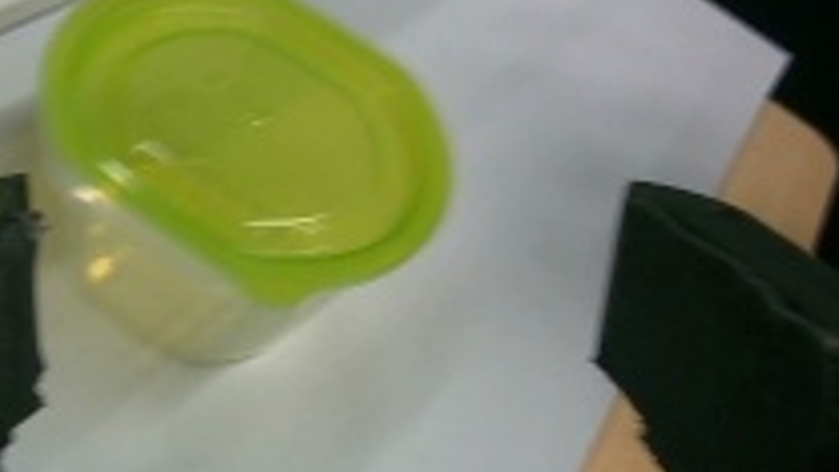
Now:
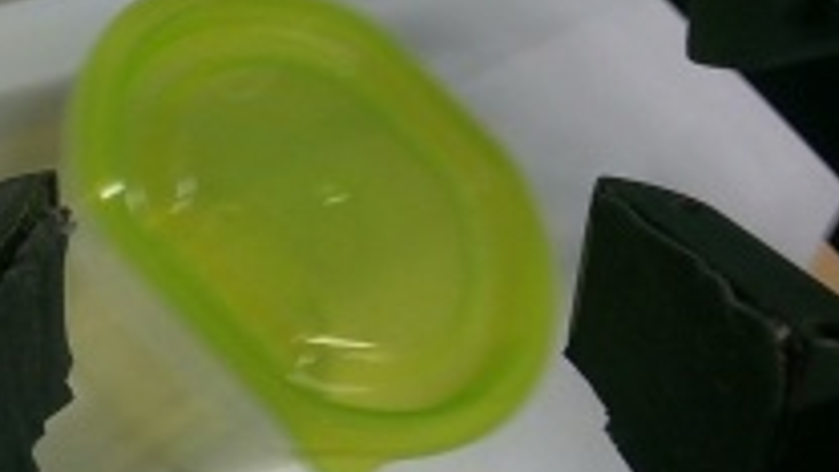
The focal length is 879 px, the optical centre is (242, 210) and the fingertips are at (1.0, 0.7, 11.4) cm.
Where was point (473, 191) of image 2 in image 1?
[375, 97]
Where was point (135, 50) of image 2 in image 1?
[77, 50]
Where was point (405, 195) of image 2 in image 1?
[319, 109]
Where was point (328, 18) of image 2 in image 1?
out of view
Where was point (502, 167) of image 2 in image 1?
[394, 73]
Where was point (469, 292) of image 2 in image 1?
[384, 167]
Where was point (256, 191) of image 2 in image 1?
[199, 131]
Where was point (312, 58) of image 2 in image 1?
[223, 23]
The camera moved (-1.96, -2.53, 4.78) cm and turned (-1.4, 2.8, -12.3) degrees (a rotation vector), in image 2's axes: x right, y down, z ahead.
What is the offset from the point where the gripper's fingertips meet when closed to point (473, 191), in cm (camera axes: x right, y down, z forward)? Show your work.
Match in image 1: (375, 97)
Lens distortion: small
With the camera's turn undone = (375, 97) rotated by (1.4, -2.8, 12.3) degrees = (355, 102)
Parallax in x = 355 - 473 = -118 px
Pixels from centre = 355 - 242 = 113 px
Depth = (focal length · move right - pixels from centre · move ahead) / parallax = (879 · (-1.96) - 113 · 4.78) / (-118) = (-1722.84 - 540.14) / (-118) = -2262.98 / (-118) = 19.2 cm
Right of the camera = (x - centre x) · depth / focal length = (473 - 242) · 19.2 / 879 = 5.0 cm
Down from the camera = (y - centre y) · depth / focal length = (191 - 210) · 19.2 / 879 = -0.4 cm
From the fingertips = (right, down, depth) - fingertips = (5.0, -0.4, 19.2) - (1.0, 0.7, 11.4) = (4.0, -1.1, 7.8) cm
Between the fingers? no
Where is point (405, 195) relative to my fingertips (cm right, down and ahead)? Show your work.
Match in image 1: (319, 109)
Lens distortion: small
With the camera's turn undone = (319, 109) rotated by (1.4, -2.8, 12.3) degrees = (298, 102)
Parallax in x = 298 - 405 = -107 px
Pixels from centre = 298 - 242 = 56 px
Depth = (focal length · move right - pixels from centre · move ahead) / parallax = (879 · (-1.96) - 56 · 4.78) / (-107) = (-1722.84 - 267.68) / (-107) = -1990.52 / (-107) = 18.6 cm
Right of the camera = (x - centre x) · depth / focal length = (405 - 242) · 18.6 / 879 = 3.4 cm
Down from the camera = (y - centre y) · depth / focal length = (195 - 210) · 18.6 / 879 = -0.3 cm
From the fingertips = (right, down, depth) - fingertips = (3.4, -0.3, 18.6) - (1.0, 0.7, 11.4) = (2.4, -1.0, 7.2) cm
Between the fingers? no
